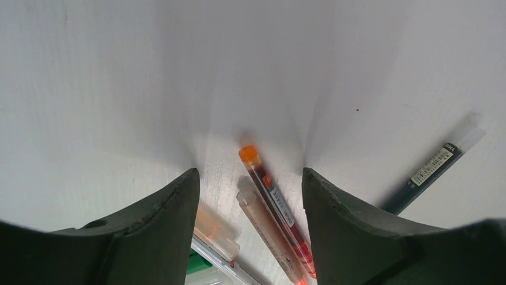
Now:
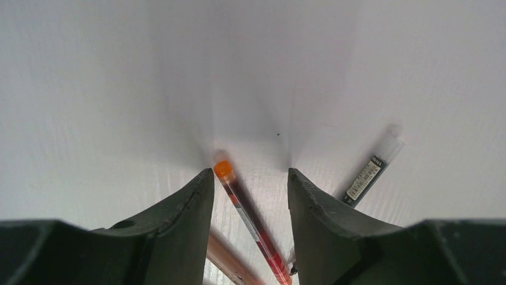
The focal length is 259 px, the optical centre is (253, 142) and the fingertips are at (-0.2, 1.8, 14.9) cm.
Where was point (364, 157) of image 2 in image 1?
[435, 143]
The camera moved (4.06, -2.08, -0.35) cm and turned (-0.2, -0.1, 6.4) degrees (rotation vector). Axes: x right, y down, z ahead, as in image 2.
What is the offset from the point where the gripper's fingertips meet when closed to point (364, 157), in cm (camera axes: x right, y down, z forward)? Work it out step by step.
In image 1: (435, 143)
Lens distortion: small
With the camera's turn undone = (435, 143) rotated by (0.2, 0.1, -6.4) degrees = (435, 122)
Shift in x = 435 - 364 = 71 px
Pixels from centre = 435 - 253 = 182 px
Depth = (focal length * move right - pixels from centre * move ahead) / shift = (259 * 4.06 - 182 * (-0.35)) / 71 = (1051.54 - (-63.7)) / 71 = 1115.24 / 71 = 15.7 cm
Right of the camera = (x - centre x) * depth / focal length = (364 - 253) * 15.7 / 259 = 6.7 cm
Down from the camera = (y - centre y) * depth / focal length = (157 - 142) * 15.7 / 259 = 0.9 cm
From the fingertips = (right, down, depth) - fingertips = (6.7, 0.9, 15.7) - (-0.2, 1.8, 14.9) = (6.9, -0.9, 0.8) cm
Between the fingers? no
